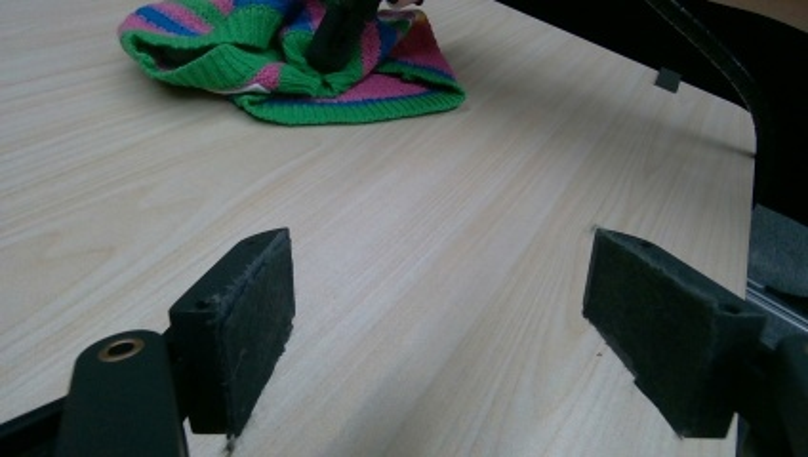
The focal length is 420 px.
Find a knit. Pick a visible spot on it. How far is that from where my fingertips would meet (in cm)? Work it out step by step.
Where the fingertips would meet: at (439, 256), depth: about 11.4 cm
Knit: at (288, 58), depth: about 24.6 cm
Forward = object depth - fingertip depth = 24.6 - 11.4 = 13.2 cm
Right of the fingertips: about -7.8 cm
Down from the fingertips: about -10.9 cm
Total distance = sqrt(forward^2 + right^2 + down^2) = sqrt(13.2^2 + (-7.8)^2 + (-10.9)^2) = 18.8 cm
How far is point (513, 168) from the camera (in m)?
0.252
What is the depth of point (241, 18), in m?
0.229
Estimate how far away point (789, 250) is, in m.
1.262
